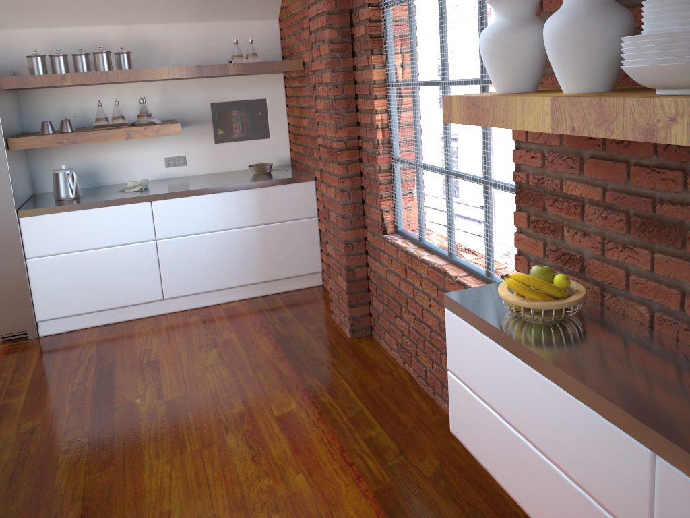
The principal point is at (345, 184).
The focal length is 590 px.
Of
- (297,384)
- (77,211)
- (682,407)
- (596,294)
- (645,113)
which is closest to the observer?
(645,113)

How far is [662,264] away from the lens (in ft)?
4.79

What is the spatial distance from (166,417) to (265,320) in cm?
117

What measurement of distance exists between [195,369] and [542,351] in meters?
2.40

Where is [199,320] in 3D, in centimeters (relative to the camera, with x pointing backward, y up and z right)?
(-404, -93, -99)

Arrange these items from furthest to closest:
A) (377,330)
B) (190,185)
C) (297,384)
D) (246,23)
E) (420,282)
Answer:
(246,23), (190,185), (377,330), (297,384), (420,282)

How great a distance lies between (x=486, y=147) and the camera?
2.31 metres

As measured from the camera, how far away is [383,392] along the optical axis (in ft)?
9.69

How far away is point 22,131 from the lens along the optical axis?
431 centimetres

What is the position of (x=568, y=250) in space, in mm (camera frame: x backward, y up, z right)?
(-1804, -201, 680)

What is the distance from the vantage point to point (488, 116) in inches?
58.8

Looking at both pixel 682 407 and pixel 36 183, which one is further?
pixel 36 183

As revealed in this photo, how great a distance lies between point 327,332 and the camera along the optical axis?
3.70 meters

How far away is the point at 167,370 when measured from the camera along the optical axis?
3352mm

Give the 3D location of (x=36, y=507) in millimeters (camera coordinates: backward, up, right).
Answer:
(-2298, -1252, -1195)

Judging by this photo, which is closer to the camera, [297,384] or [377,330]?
[297,384]

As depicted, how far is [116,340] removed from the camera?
12.5 ft

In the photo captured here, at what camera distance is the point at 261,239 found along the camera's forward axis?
4.34 m

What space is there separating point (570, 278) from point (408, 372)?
1.56 m

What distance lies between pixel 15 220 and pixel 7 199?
14 centimetres

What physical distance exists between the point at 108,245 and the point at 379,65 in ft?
7.34

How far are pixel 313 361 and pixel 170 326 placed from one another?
1186 millimetres

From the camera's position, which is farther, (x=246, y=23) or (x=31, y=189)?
(x=246, y=23)
